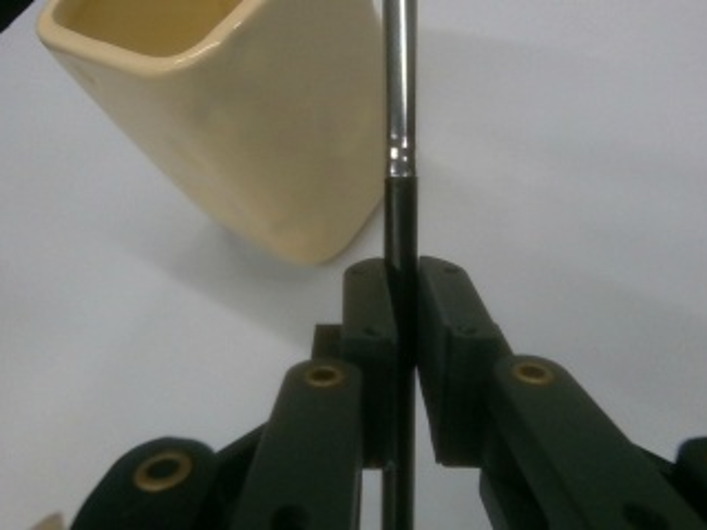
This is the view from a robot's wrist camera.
- distance the point at [272, 336] to the brush @ [398, 133]: 13.3 centimetres
- est. distance the point at [531, 40] to the point at [489, 385]: 23.1 centimetres
- farther from viewpoint the brush @ [398, 133] vs the point at [531, 40]: The point at [531, 40]
